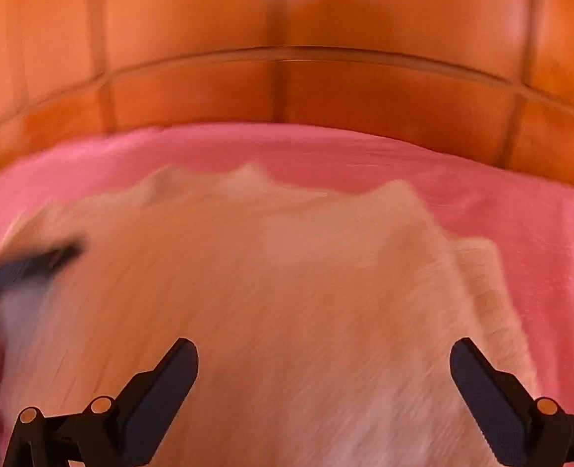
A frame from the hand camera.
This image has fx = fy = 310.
The surface at (327,259): more than 12 centimeters from the lens or not? (yes/no) yes
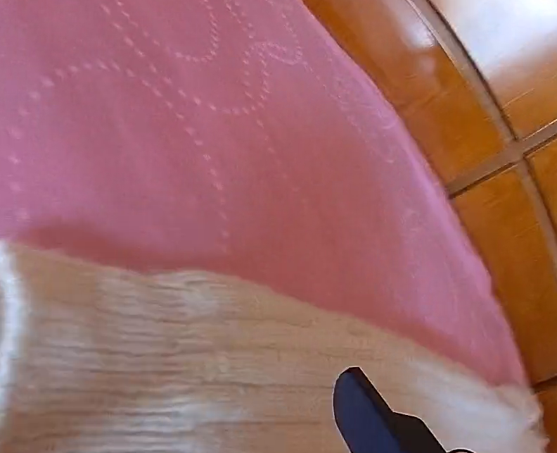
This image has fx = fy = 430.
The surface at (238,165): more than 50 centimeters from the lens or not? (yes/no) no
